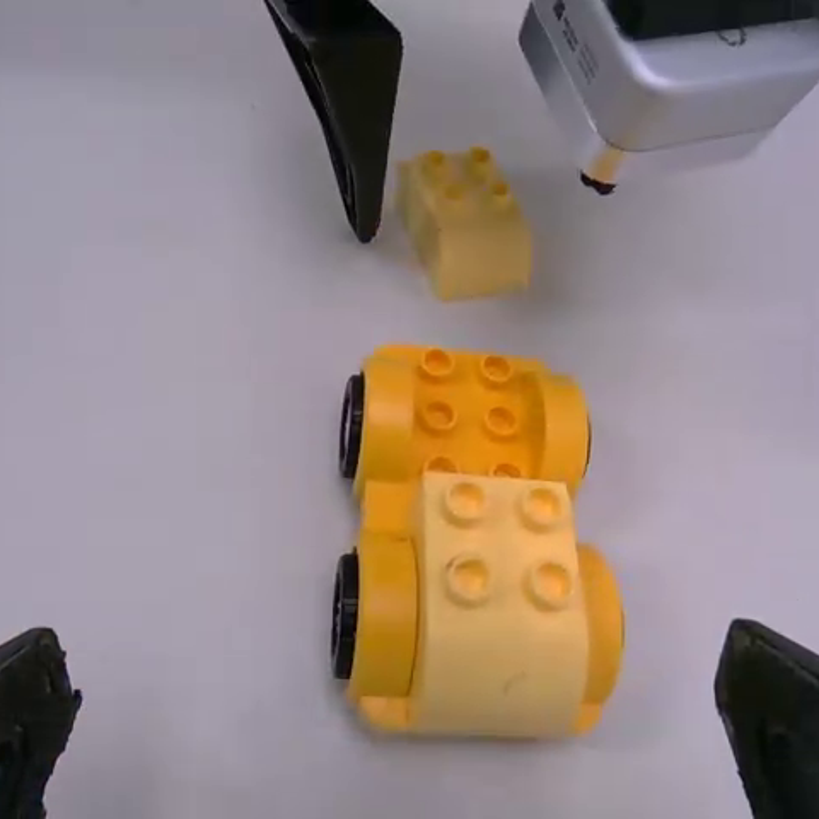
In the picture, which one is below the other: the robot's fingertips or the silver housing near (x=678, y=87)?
The robot's fingertips appear below the silver housing near (x=678, y=87) in the picture.
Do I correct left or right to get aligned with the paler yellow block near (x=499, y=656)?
Right.
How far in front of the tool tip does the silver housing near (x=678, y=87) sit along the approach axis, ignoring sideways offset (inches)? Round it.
Around 2 inches.
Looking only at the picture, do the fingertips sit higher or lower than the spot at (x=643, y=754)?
The fingertips are higher in the picture.
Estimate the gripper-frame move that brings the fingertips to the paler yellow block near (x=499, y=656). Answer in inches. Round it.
Right by 1 inch, then down by 1 inch, then forward by 1 inch.
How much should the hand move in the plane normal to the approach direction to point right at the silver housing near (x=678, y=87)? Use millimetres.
The sideways and vertical offset from the gripper's axis to the silver housing near (x=678, y=87) is 48 millimetres to the right and 74 millimetres up.
